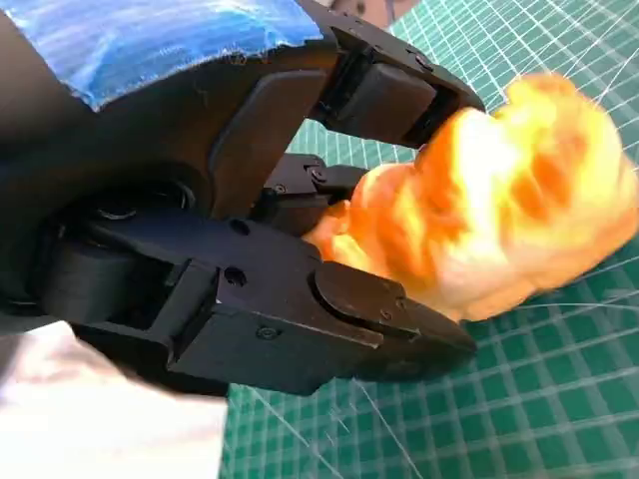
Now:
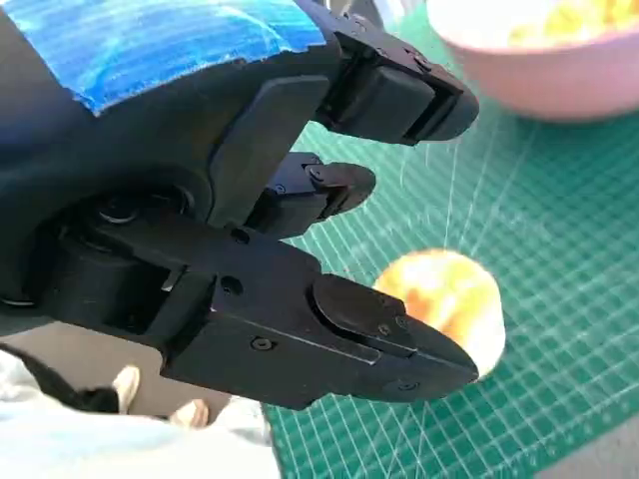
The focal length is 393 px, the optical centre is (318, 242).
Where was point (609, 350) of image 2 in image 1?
out of view
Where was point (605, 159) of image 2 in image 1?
out of view
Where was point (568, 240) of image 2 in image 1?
out of view
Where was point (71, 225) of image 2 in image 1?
on the gripper
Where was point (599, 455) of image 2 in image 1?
out of view
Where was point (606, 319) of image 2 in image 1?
out of view
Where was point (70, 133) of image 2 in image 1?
on the gripper
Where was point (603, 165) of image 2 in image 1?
out of view
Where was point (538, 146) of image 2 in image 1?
out of view
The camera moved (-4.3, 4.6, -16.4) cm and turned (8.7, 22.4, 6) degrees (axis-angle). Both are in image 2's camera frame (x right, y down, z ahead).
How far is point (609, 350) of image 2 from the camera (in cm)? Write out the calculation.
Match in image 1: out of view, so can't triangulate
Depth by eye ≈ 19.1 cm
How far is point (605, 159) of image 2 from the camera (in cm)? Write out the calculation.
Match in image 1: out of view, so can't triangulate
Depth by eye ≈ 24.8 cm
